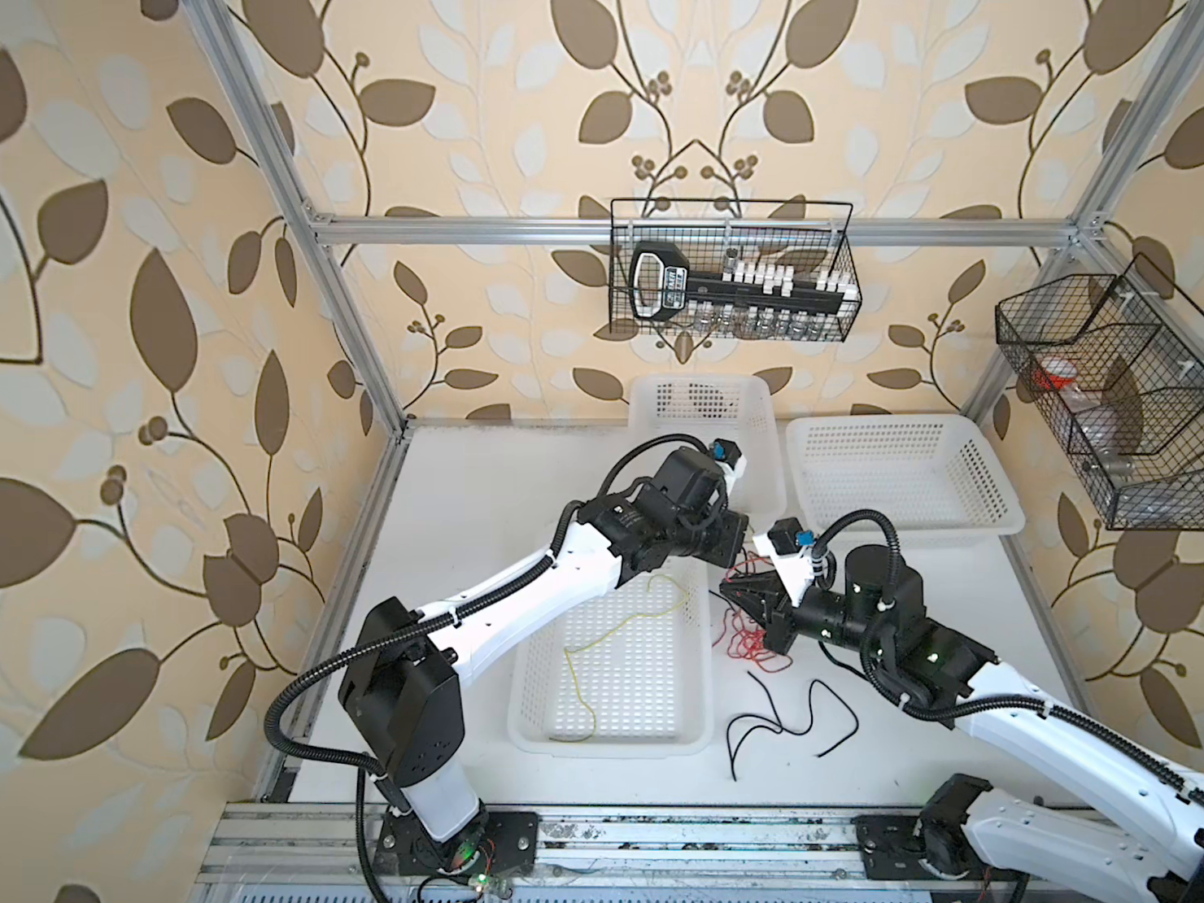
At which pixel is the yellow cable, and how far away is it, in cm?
(671, 609), 94.9 cm
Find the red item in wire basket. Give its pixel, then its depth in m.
(1060, 382), 0.821 m
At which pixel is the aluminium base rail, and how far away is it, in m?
(765, 848), 0.762 m
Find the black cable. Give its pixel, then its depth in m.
(741, 724), 0.840 m
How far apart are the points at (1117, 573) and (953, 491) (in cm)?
27.6
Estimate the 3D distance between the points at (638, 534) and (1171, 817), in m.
0.45
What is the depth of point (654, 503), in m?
0.62
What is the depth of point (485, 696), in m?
0.76
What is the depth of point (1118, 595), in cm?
87.5
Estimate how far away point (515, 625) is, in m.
0.48
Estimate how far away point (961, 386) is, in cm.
118.2
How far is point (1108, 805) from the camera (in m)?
0.46
